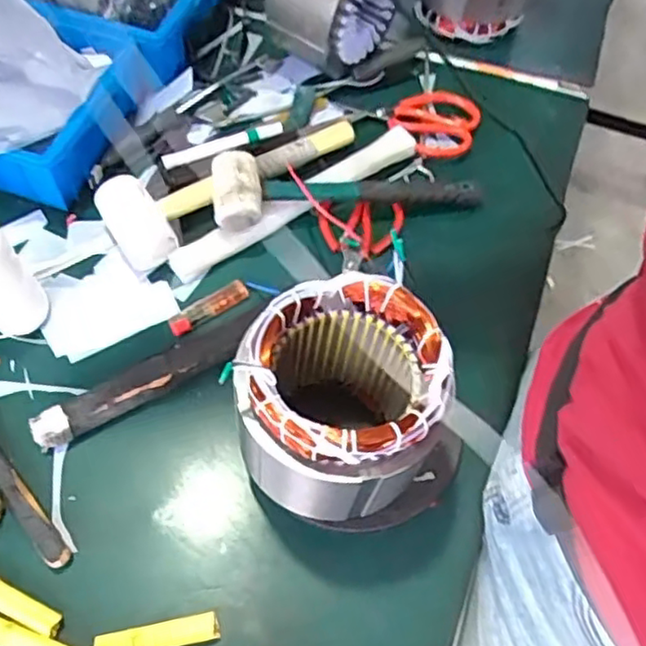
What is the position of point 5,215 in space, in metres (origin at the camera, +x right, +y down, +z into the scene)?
(-0.356, -0.120, 0.715)

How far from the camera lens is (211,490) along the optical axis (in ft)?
1.84

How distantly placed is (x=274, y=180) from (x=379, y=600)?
428 millimetres

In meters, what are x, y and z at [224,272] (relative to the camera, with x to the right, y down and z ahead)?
(-0.103, -0.051, 0.674)

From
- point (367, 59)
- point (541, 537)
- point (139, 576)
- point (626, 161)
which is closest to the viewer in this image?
point (541, 537)

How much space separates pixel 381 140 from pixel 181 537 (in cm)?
47.3

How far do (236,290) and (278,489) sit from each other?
0.23 meters

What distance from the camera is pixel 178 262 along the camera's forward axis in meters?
0.67

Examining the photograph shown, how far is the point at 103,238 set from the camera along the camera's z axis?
2.245ft

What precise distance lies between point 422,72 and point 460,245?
0.26 meters

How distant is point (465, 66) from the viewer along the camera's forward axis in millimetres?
863

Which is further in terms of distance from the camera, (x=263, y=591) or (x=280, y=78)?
(x=280, y=78)

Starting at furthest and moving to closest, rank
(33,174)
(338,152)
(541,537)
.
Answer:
(338,152) > (33,174) > (541,537)

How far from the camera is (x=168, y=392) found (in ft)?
1.94

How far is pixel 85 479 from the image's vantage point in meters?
0.56

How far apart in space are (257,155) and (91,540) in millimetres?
433

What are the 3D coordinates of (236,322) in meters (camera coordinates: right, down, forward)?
(-0.086, 0.000, 0.631)

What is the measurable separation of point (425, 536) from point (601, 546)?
21.2 cm

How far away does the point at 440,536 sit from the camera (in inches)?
21.42

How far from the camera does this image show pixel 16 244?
0.68 meters

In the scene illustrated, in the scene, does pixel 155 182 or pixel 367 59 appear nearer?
pixel 155 182

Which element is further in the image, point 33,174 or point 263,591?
point 33,174

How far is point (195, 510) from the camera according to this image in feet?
1.82
